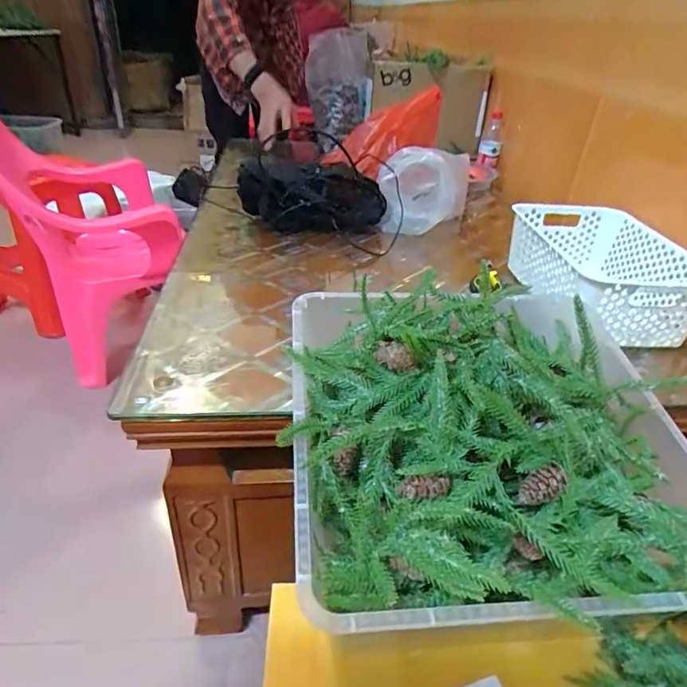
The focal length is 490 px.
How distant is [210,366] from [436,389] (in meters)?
0.372

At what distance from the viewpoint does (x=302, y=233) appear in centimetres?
101.2

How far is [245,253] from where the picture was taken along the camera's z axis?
3.067ft

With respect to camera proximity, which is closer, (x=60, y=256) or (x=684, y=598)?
(x=684, y=598)

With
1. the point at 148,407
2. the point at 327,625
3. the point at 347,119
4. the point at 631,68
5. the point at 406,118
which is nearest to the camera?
the point at 327,625

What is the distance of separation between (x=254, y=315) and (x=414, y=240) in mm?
420

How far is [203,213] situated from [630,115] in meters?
0.925

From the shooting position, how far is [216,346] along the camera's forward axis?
0.654 metres

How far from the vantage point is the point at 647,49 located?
94.5 cm

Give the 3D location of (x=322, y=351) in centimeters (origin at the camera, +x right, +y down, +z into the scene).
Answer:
(-1.7, 0.7, 39.9)

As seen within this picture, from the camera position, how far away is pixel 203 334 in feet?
2.220

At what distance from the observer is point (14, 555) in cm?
121.2

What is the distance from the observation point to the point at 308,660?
0.378 metres

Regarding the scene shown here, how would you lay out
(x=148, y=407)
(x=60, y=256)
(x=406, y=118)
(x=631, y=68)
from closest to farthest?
(x=148, y=407) → (x=631, y=68) → (x=406, y=118) → (x=60, y=256)

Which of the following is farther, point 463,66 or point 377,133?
point 463,66

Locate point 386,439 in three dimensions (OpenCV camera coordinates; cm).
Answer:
(2.9, 6.6, 33.7)

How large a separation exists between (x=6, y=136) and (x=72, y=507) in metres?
1.029

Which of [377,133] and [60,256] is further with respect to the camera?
[60,256]

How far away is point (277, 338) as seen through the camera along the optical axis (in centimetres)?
67.2

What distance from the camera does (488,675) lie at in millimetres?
368

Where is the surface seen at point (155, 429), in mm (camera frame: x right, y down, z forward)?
(-211, 97, 548)

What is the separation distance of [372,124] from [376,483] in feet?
3.486

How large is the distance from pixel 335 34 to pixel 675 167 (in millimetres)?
995
